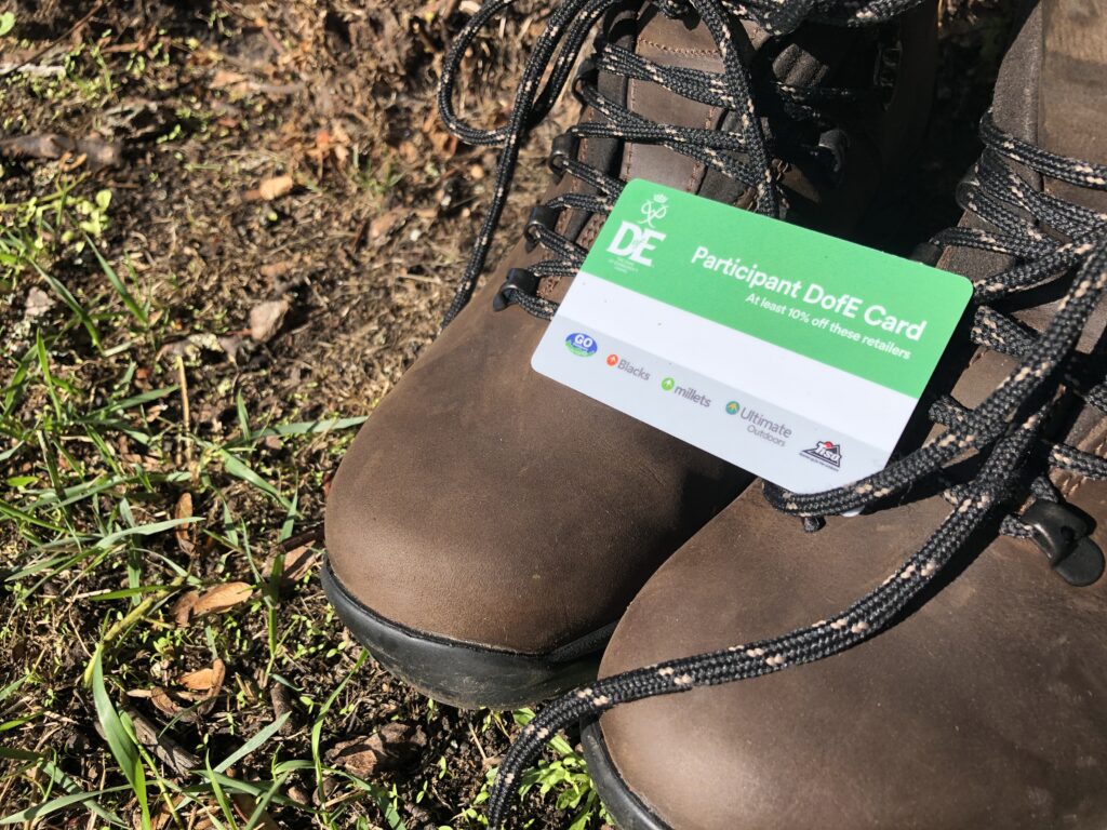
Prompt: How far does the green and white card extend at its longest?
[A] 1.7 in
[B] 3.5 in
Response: [B] 3.5 in

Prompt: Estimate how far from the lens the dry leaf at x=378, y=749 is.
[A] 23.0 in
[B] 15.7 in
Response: [B] 15.7 in

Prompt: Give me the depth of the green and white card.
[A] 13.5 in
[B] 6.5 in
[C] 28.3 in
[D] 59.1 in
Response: [A] 13.5 in

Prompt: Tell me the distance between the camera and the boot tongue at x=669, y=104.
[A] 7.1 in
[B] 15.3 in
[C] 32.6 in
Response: [B] 15.3 in

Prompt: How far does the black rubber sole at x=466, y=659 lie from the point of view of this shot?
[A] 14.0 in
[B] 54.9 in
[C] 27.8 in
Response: [A] 14.0 in

